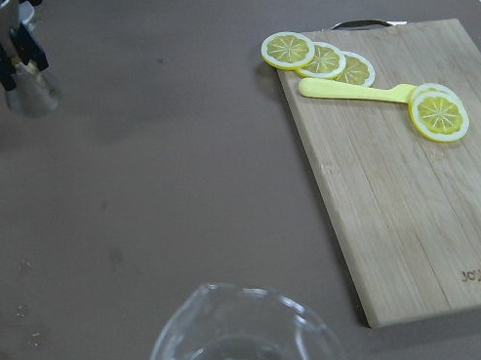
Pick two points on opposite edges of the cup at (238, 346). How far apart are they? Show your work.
Physical span ≈ 14.7 cm
Opposite edges: (154, 346), (340, 346)
Span in pixels = 340 − 154 = 186 px
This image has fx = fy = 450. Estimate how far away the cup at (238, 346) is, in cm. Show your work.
Depth = focal length × physical span / span in pixels = 450 × 14.7 / 186 = 35.6 cm
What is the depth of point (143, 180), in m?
0.428
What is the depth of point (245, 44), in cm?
53.2
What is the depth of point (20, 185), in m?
0.418
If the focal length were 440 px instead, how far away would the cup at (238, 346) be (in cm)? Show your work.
Depth = focal length × physical span / span in pixels = 440 × 14.7 / 186 = 34.8 cm
